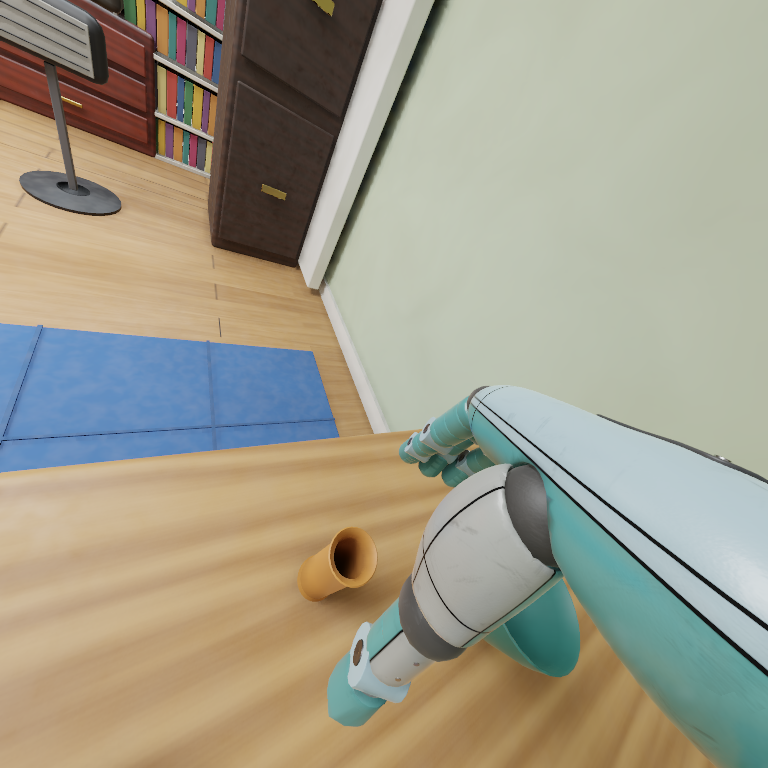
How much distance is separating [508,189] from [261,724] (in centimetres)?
122.6

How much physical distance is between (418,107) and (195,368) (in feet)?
4.853

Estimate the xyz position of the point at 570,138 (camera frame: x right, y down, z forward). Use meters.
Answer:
(0.500, -0.658, 0.768)

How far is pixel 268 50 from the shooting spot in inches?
47.97

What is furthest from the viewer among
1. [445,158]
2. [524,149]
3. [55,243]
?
[55,243]

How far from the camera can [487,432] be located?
10.9cm

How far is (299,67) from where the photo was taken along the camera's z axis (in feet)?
4.228

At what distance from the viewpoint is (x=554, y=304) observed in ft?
2.601

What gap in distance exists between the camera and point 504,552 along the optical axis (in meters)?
0.074

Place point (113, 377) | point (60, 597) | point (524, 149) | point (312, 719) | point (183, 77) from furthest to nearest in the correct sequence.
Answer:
point (183, 77), point (113, 377), point (524, 149), point (312, 719), point (60, 597)

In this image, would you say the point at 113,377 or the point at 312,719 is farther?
the point at 113,377

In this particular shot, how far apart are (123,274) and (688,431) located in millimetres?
2056

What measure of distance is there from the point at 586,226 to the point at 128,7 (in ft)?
8.948

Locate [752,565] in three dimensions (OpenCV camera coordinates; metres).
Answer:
(0.052, 0.026, 0.041)

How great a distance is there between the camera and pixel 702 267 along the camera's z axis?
0.572 metres

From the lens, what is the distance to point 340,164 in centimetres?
154.1

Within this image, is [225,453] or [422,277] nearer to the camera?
[225,453]

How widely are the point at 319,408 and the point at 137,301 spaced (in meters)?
0.925

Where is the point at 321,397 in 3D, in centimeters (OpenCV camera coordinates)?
(-30.8, 6.7, 141.4)

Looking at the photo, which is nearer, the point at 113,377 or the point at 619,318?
the point at 619,318

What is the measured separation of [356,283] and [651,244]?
1.299m

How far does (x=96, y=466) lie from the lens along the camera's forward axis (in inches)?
11.35

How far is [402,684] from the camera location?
10.5 centimetres
